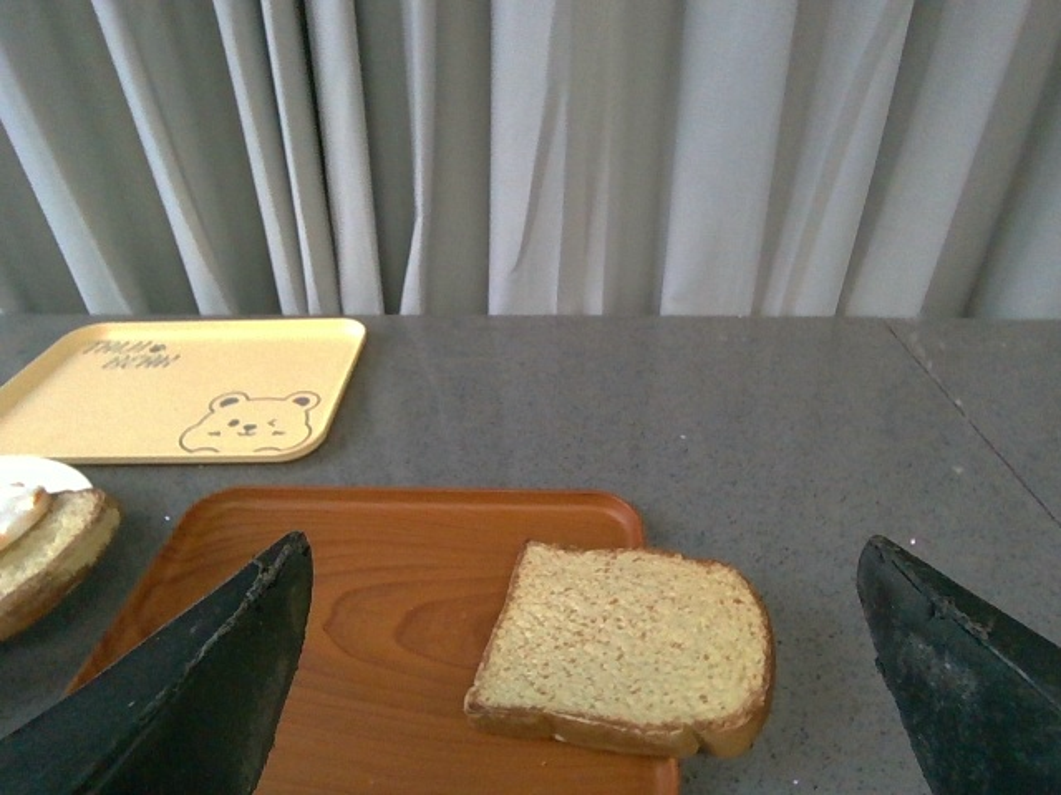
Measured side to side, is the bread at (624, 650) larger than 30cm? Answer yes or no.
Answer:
No.
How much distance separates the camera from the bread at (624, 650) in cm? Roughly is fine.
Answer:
33cm.
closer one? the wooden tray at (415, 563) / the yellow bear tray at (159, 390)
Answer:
The wooden tray.
